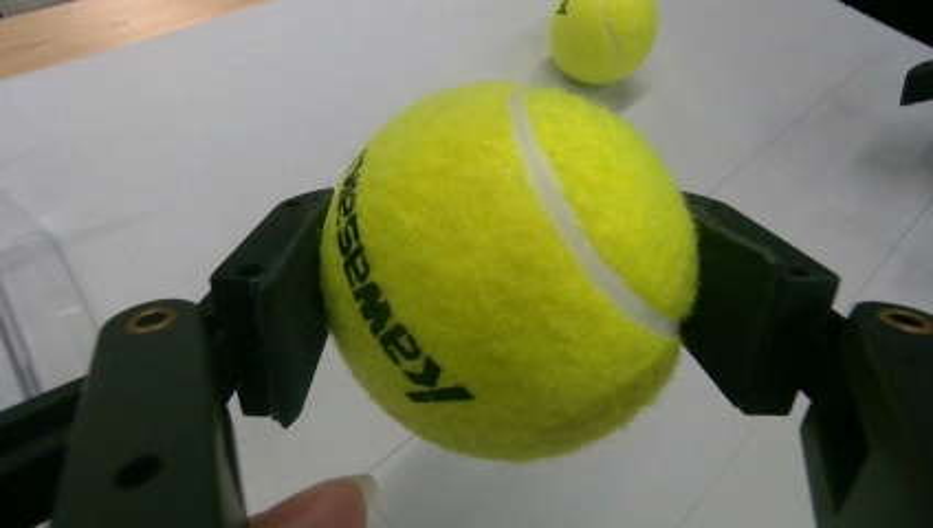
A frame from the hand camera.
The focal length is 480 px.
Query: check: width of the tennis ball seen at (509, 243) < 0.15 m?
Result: yes
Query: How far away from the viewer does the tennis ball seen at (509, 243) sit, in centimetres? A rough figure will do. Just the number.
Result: 7
